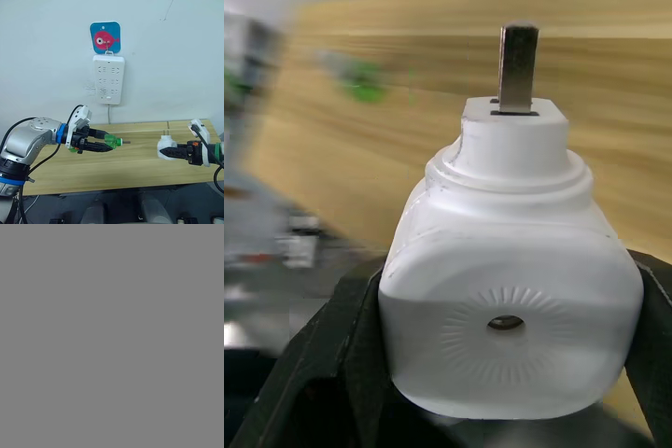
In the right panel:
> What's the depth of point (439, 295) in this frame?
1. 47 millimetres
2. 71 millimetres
2. 71 millimetres
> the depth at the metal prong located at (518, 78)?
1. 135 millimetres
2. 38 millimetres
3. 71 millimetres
3. 71 millimetres
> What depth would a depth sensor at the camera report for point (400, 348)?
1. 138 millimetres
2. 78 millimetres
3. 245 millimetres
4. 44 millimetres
2. 78 millimetres
